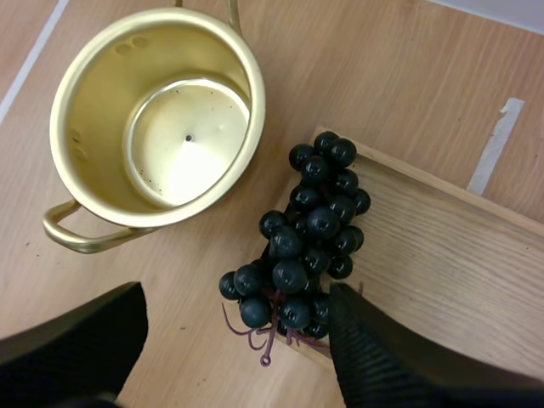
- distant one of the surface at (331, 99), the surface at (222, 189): The surface at (331, 99)
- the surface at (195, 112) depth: 30.6 cm
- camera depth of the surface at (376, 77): 28.3 cm
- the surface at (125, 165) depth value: 30.3 cm
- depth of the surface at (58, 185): 31.9 cm
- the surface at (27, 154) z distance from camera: 33.0 cm
